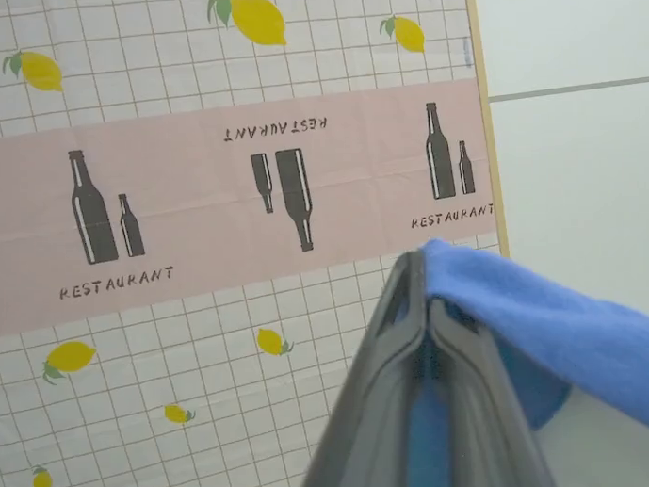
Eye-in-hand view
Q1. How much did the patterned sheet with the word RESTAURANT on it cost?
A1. The photo doesn't show a price, so I can't tell what it cost.

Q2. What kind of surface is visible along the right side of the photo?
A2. A pale, tile-like surface

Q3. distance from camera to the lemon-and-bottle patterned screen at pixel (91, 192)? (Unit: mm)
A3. 782 mm

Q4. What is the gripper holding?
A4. A piece of blue cloth

